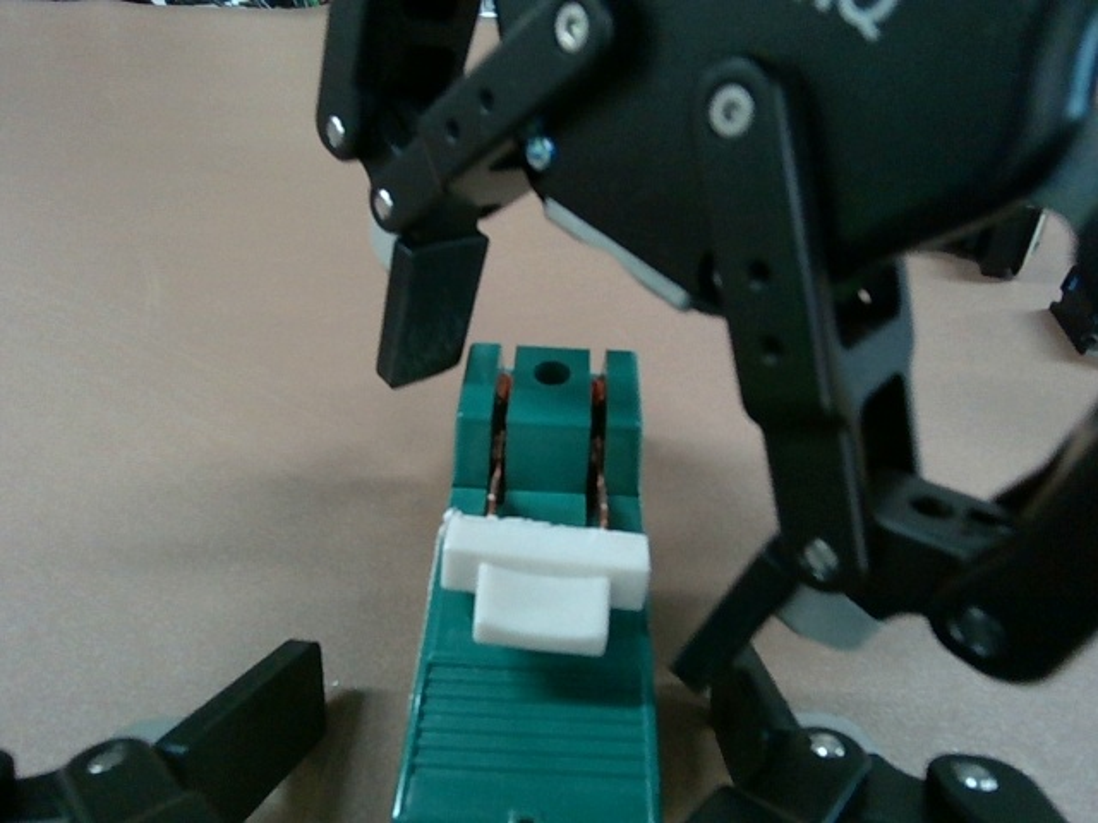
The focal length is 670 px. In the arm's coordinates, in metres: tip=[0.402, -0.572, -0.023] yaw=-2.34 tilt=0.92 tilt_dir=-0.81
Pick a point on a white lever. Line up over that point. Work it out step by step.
White lever: at (546, 585)
Going straight down, the gripper lands at: (512, 670)
Gap right in the image ≈ 0.008 m
Gap up in the image ≈ -0.014 m, ignoring height (the point only appears above the landing spot because of the viewpoint)
Image right, in the arm's axes = (cos(yaw), sin(yaw)) = (cos(-2.34), sin(-2.34)) = (-0.696, -0.718)
Image up, in the arm's axes = (-sin(yaw), cos(yaw)) = (0.718, -0.696)
Move = gap right * image right + gap up * image up = 0.008 * (-0.696, -0.718) + (-0.014) * (0.718, -0.696) = (-0.016, 0.004) m
Target = tip + move = (0.402, -0.572) + (-0.016, 0.004) = (0.386, -0.568) m
Distance to move = sqrt((-0.016)^2 + 0.004^2) = 0.016 m
Lined up to begin with (within 0.02 m)? 0.016 < 0.02, so yes
